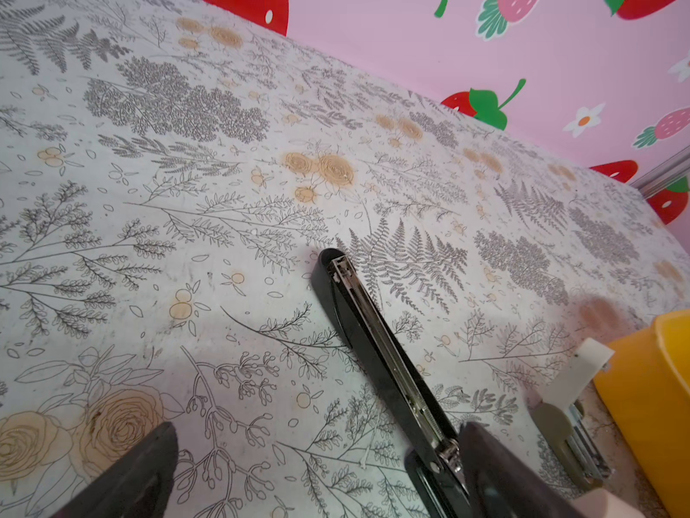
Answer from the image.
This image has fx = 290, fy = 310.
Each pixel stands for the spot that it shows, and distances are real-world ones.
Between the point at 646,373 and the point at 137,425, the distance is 38.1 cm.
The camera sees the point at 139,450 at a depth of 7.3 cm.
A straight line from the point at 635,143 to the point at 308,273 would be 79.4 cm long.
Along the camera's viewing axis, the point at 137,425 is 13.9 cm out.
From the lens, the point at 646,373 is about 26.3 cm away.
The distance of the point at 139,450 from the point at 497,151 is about 57.2 cm.
